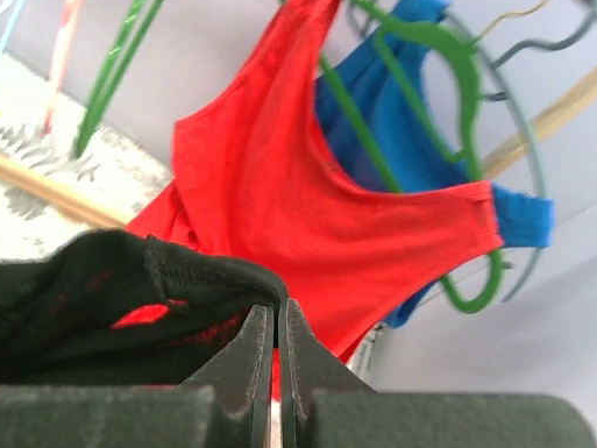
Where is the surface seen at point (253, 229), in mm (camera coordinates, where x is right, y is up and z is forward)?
(-60, -8, 602)

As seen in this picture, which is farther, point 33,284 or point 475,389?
point 475,389

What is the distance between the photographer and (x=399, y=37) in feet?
1.48

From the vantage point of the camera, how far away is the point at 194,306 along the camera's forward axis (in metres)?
0.16

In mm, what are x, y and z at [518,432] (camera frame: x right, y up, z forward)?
(16, -15, 32)

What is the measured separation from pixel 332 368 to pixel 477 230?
0.36 metres

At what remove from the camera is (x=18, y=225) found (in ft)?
1.95

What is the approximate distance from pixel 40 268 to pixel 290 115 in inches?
16.27

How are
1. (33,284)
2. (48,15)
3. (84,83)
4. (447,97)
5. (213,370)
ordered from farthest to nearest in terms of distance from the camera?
(84,83) → (48,15) → (447,97) → (33,284) → (213,370)

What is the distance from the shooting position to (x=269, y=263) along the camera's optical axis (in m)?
0.59

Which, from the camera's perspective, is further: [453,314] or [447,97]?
[453,314]

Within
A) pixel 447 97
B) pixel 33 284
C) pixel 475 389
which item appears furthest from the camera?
pixel 475 389

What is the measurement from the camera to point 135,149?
30.50 inches

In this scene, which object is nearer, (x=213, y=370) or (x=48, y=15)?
(x=213, y=370)

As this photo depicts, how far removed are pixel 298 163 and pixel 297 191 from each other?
34 mm

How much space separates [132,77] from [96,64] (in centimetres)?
6.5

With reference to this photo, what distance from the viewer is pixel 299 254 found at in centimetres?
55.4

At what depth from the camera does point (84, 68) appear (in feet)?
2.43

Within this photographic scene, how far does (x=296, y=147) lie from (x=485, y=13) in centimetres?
25.6

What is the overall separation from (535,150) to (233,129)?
35.2cm

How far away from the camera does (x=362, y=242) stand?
19.50 inches

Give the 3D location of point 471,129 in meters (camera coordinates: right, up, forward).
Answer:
(0.152, 0.082, 0.411)

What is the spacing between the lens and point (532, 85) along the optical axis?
54.6 cm
